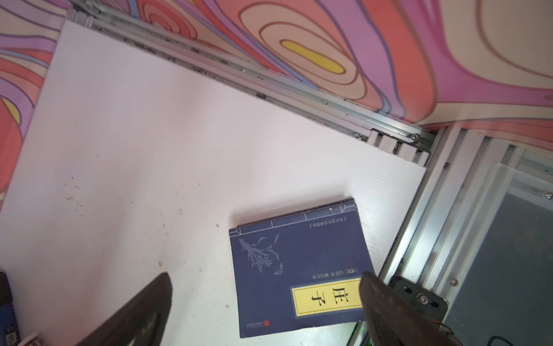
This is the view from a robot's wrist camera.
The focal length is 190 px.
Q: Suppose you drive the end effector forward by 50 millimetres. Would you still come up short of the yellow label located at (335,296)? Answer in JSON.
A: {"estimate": true}
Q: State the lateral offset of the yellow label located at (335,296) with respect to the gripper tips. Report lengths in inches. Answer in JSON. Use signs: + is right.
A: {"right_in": 3.5}
